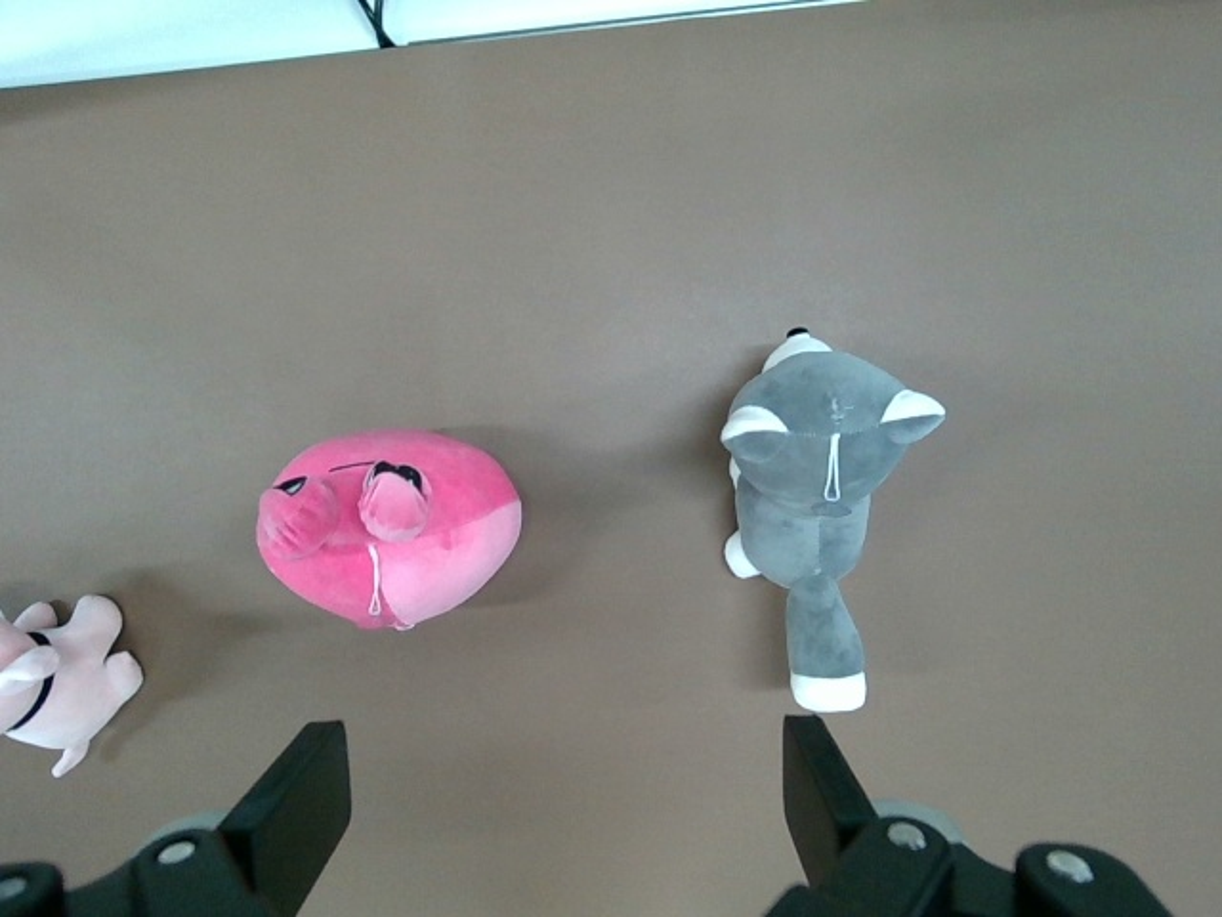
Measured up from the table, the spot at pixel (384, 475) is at 18.6 cm.
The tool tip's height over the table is 46.2 cm.
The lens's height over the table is 62.1 cm.
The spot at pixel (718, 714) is 0.0 cm above the table.
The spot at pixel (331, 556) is 14.8 cm above the table.
